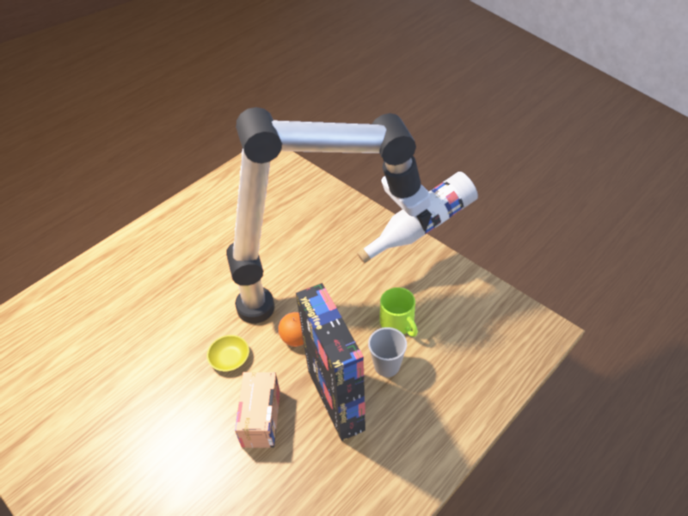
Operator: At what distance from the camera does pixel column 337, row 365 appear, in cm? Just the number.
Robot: 101
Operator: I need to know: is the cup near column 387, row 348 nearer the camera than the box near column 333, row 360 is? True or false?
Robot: False.
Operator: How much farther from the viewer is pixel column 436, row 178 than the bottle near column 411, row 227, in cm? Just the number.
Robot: 142
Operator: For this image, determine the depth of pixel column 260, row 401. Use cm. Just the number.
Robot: 120
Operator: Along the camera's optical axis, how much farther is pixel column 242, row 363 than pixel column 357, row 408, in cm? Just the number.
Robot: 18
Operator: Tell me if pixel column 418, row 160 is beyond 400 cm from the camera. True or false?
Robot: False.
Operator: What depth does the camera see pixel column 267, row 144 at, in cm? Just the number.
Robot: 106
